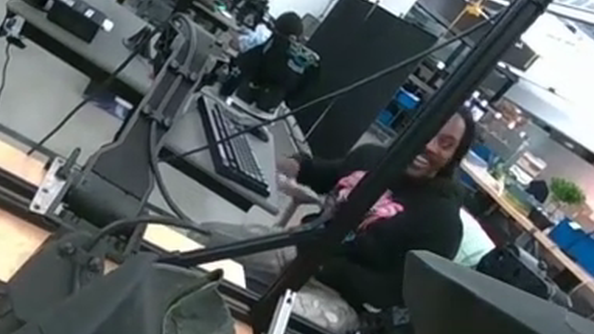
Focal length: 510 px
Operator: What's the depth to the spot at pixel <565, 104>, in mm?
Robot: 5420
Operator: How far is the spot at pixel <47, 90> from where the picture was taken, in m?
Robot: 3.072
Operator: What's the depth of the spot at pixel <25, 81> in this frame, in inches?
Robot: 118.0
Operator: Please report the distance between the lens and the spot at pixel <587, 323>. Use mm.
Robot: 73
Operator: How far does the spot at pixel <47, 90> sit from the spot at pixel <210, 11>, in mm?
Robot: 1241
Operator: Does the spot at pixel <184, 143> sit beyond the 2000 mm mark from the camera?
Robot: No
